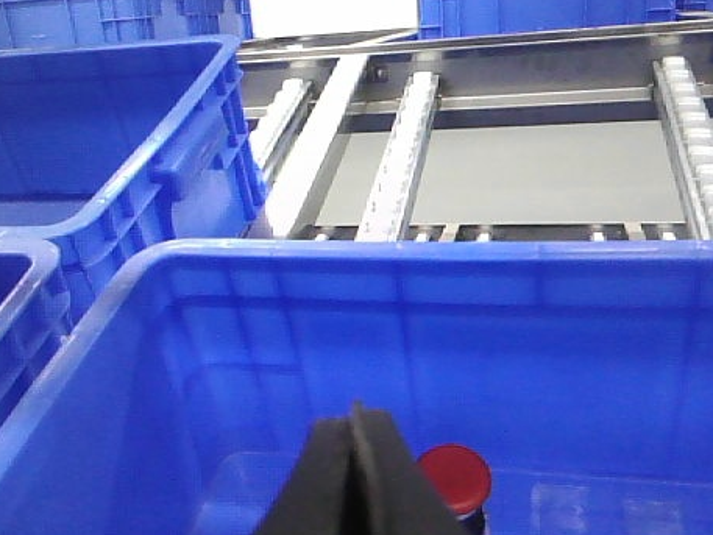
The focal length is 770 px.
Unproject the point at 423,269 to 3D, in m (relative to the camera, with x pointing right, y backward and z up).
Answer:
(0.033, -0.384, -0.001)

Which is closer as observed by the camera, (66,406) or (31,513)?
(31,513)

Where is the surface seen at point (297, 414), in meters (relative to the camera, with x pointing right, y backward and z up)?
(-0.036, -0.468, -0.089)

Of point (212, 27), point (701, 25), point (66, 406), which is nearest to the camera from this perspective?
point (66, 406)

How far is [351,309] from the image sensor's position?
41.0 centimetres

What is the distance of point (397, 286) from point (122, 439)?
6.21 inches

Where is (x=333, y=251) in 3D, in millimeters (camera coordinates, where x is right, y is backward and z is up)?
(-12, -394, 8)

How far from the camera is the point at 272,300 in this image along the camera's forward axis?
16.42 inches

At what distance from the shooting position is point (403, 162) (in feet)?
2.70

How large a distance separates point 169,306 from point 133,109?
0.39 metres

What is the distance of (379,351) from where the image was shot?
423 millimetres

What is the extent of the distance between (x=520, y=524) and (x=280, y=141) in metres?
0.60

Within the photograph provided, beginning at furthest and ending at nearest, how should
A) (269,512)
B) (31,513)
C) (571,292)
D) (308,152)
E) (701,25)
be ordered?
(701,25), (308,152), (571,292), (31,513), (269,512)

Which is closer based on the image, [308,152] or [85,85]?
[85,85]

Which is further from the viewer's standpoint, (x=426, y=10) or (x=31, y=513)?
(x=426, y=10)

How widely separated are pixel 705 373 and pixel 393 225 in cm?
35.5

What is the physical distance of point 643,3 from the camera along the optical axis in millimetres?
1312

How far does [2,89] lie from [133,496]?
530mm

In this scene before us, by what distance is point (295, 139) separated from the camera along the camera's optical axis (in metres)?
0.96

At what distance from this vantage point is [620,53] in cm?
98.1

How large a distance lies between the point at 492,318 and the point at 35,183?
2.008 feet

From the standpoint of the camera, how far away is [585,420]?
16.73 inches

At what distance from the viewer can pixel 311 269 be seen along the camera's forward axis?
399mm
